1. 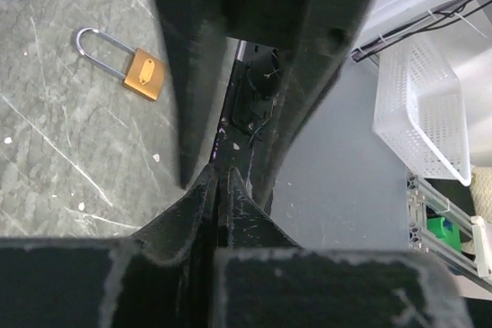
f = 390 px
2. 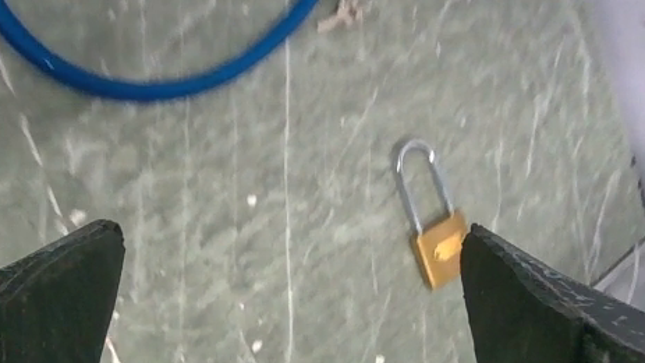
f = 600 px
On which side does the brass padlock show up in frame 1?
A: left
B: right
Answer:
A
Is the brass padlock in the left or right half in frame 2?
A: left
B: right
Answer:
B
